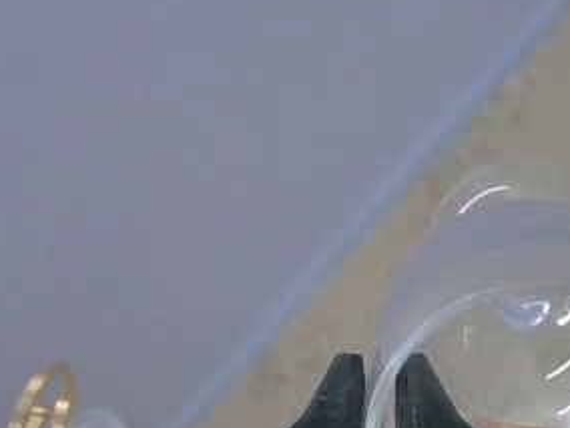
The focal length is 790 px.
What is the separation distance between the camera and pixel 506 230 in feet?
0.528

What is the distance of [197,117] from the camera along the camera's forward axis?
73.4cm

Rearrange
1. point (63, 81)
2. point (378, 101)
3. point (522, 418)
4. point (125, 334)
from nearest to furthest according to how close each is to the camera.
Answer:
point (522, 418)
point (63, 81)
point (378, 101)
point (125, 334)

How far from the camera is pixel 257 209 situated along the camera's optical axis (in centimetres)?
80.5

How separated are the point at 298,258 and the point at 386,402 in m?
0.724

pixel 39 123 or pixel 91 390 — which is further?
pixel 91 390

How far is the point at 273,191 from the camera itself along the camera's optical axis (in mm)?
796

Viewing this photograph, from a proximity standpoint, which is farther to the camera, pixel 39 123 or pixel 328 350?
pixel 328 350

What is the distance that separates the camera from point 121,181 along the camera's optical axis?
2.478 feet

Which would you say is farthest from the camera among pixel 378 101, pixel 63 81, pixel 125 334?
pixel 125 334

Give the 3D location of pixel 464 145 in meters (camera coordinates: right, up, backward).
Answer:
(0.169, 0.064, -0.734)

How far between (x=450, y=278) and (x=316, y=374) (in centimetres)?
63.5

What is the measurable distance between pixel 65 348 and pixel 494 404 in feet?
2.465

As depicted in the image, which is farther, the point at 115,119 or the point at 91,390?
the point at 91,390

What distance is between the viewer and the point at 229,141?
75.4cm

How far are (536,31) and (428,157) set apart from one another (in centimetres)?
15.5

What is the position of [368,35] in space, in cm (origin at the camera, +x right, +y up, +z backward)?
(7.6, 15.9, -72.0)

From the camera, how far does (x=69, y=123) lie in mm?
712

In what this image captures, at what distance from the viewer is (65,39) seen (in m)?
0.670

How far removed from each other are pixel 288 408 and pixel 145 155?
0.280 meters

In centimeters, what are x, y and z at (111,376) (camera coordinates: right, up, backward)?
(-19.1, -18.1, -89.2)

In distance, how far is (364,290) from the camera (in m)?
0.766

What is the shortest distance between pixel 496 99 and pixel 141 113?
0.320 metres
